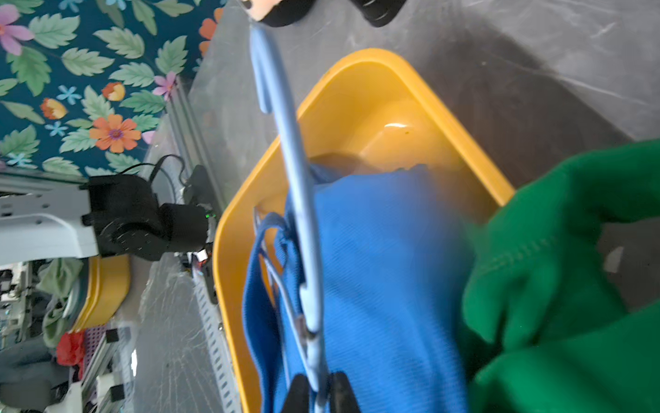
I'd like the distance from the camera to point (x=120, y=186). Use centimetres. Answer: 35.0
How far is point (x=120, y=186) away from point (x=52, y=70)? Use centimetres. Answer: 32.3
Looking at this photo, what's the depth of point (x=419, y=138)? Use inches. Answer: 9.5
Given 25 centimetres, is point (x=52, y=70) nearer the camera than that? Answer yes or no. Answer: No
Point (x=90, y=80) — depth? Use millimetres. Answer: 532
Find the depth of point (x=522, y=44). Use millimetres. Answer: 203
